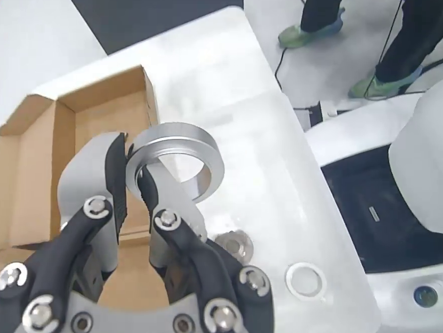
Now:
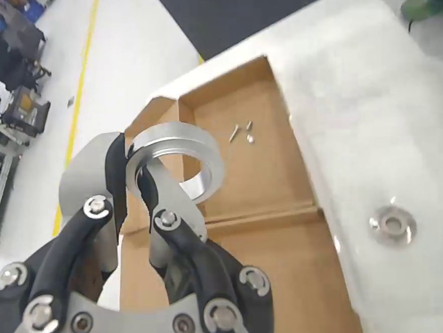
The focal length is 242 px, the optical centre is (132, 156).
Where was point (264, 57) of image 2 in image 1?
[141, 67]
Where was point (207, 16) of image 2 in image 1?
[112, 13]
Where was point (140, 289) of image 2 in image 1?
hidden
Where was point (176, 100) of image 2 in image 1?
[53, 100]
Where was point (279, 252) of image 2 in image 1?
[137, 270]
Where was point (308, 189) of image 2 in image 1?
hidden
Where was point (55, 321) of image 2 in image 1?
on the gripper
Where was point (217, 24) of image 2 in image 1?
[122, 23]
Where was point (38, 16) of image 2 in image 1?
out of view
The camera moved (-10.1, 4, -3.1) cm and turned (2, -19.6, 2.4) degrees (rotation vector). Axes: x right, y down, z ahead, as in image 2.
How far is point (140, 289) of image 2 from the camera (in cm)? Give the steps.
Same point in image 1: hidden, so can't triangulate
Estimated depth ≈ 58.7 cm
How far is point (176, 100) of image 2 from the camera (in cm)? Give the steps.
Same point in image 1: (53, 100)
Lens distortion: small
With the camera's turn undone = (53, 100) rotated by (-2, 19.6, -2.4) degrees = (137, 113)
Shift in x = 137 − 176 = -39 px
Pixels from centre = 137 − 132 = 5 px
Depth = (focal length × move right − pixels from centre × move ahead) / shift = (242 × (-10.1) − 5 × (-3.1)) / (-39) = (-2444.2 − (-15.5)) / (-39) = -2428.7 / (-39) = 62.3 cm
